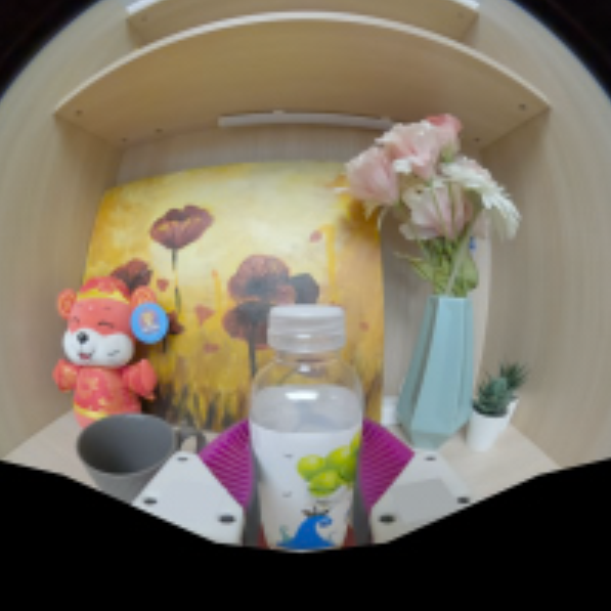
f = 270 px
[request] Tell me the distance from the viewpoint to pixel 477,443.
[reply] Roughly 26.8 cm.
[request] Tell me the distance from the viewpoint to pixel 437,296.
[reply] Roughly 28.9 cm.
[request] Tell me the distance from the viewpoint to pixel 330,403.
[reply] Roughly 10.5 cm.
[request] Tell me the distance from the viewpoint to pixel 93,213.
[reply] Roughly 36.1 cm.
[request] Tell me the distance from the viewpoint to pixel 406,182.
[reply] Roughly 26.0 cm.
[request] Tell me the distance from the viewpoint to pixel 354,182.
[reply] Roughly 27.6 cm.
